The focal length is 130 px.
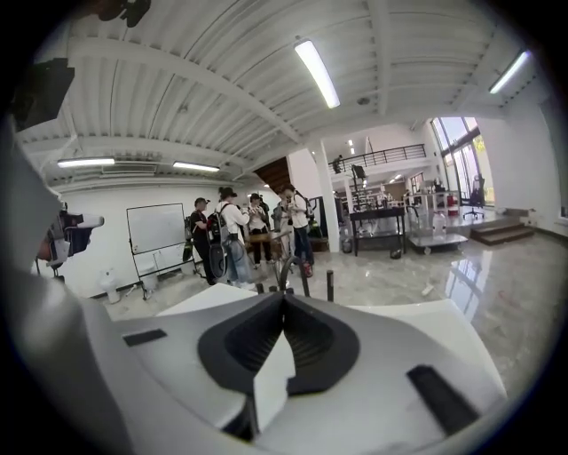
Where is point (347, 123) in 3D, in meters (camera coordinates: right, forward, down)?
(1.426, 2.382, -2.264)

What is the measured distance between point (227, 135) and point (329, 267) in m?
3.342

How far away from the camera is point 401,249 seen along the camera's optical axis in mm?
2150

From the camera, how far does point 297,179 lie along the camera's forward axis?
3.657 meters

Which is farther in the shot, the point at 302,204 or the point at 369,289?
the point at 302,204

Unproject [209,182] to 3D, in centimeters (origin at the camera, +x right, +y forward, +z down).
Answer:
(-237.9, 387.4, -136.0)

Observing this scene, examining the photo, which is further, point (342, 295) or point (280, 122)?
point (280, 122)

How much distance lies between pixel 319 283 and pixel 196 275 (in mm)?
2792

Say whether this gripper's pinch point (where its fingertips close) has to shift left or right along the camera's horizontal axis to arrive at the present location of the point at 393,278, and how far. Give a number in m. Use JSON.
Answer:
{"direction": "right", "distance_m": 1.481}

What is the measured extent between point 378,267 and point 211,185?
16.643 feet

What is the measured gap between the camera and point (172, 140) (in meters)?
1.952

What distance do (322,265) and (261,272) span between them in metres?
1.208

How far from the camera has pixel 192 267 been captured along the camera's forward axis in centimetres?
289.5

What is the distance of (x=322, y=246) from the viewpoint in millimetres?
3158

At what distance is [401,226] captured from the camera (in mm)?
2318

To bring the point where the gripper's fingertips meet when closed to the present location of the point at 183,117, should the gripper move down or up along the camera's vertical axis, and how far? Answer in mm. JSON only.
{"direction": "up", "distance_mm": 1806}

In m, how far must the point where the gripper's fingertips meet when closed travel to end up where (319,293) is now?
1.759

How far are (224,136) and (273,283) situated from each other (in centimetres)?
305.2

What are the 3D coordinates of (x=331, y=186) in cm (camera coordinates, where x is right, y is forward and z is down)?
(110.5, 290.5, -89.0)

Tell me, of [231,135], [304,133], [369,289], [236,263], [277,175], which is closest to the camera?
[369,289]

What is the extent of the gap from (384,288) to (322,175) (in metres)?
2.488

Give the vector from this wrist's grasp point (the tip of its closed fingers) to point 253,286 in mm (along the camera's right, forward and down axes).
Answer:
(-464, 1876, 920)

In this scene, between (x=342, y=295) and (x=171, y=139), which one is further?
(x=171, y=139)

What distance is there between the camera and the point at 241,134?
99.04 inches

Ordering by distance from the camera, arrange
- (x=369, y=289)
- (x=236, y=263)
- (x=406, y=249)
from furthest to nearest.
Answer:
(x=406, y=249), (x=236, y=263), (x=369, y=289)

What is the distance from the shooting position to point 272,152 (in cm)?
342.6

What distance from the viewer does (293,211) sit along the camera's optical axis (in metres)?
2.367
